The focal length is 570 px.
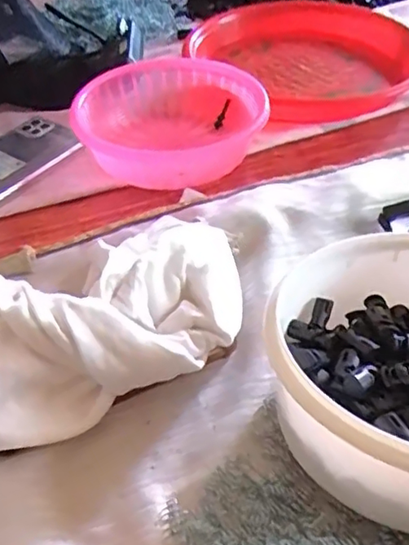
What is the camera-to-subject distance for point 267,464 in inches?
12.39

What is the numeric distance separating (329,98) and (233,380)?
37.2cm

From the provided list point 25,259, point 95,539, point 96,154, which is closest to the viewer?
point 95,539

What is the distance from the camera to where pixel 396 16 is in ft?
2.63

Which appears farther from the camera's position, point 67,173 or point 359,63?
point 359,63

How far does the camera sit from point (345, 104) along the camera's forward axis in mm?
604

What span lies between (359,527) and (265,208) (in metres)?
0.25

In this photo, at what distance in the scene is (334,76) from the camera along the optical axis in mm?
634

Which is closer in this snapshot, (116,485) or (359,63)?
(116,485)

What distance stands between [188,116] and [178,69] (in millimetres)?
48

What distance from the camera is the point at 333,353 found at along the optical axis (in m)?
0.31

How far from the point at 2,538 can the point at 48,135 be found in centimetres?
45.1

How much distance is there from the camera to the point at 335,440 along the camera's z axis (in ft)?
0.90

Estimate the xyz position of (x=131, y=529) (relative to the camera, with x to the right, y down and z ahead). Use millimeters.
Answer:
(-38, 133, 290)

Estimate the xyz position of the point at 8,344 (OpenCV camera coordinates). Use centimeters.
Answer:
(-11.1, 4.1, 31.9)

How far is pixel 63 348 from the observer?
0.32 m

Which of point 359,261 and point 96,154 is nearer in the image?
point 359,261

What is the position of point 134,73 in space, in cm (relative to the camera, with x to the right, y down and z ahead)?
(-7.4, -20.8, 61.3)

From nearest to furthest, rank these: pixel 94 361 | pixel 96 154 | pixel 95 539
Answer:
pixel 95 539, pixel 94 361, pixel 96 154

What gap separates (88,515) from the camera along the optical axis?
29.4 centimetres

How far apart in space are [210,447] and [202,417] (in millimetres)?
22

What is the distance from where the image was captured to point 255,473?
307 mm

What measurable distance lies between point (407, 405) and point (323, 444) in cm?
4.7
